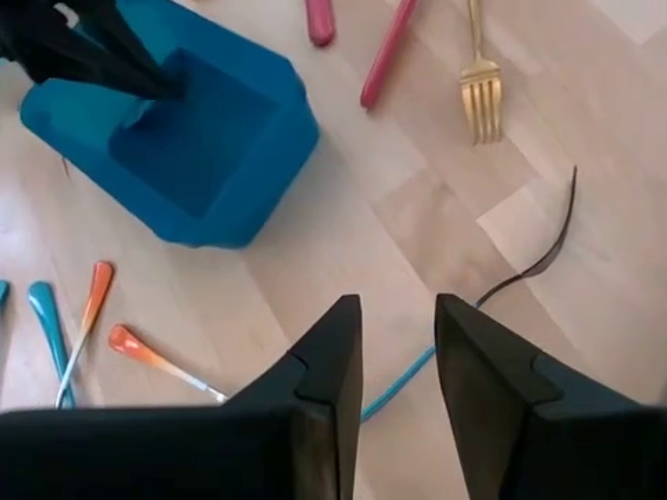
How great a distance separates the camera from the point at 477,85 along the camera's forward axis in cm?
27.6

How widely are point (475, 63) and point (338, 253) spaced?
0.491 ft

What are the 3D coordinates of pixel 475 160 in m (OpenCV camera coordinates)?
(0.090, -0.057, 0.281)

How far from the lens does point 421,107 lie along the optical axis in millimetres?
300

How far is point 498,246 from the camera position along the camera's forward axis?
0.871 ft

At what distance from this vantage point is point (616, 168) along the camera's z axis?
254 millimetres

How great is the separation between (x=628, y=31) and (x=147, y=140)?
34.8 cm

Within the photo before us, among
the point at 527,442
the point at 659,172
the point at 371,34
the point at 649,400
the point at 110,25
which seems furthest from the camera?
the point at 371,34

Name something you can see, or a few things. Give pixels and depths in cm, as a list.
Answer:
- gold fork [477,77]: 27.6 cm

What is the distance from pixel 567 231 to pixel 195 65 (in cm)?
30.5

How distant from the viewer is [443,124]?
292mm

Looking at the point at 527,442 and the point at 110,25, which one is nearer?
the point at 527,442

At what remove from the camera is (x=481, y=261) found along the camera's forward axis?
0.266 m

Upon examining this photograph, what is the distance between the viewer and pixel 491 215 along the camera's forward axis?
0.887ft

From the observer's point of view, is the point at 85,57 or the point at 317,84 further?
the point at 317,84

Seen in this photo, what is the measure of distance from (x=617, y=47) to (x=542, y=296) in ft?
0.529

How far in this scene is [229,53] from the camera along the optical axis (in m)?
0.318

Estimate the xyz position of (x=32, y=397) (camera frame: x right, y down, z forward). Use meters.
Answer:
(-0.229, 0.113, 0.350)
